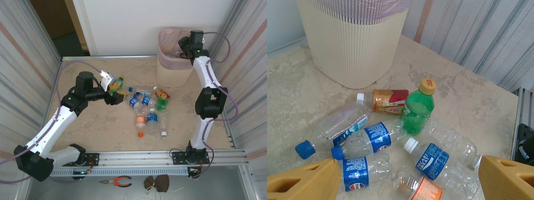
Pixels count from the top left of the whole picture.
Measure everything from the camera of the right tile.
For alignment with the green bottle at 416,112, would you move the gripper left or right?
Right
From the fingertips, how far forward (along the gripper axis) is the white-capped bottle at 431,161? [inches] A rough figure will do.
Around 7 in
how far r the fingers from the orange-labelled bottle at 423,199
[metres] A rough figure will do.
Around 0.25 m
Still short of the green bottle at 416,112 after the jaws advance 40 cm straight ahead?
No
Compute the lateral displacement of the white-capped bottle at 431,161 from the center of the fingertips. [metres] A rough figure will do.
0.05 m to the right
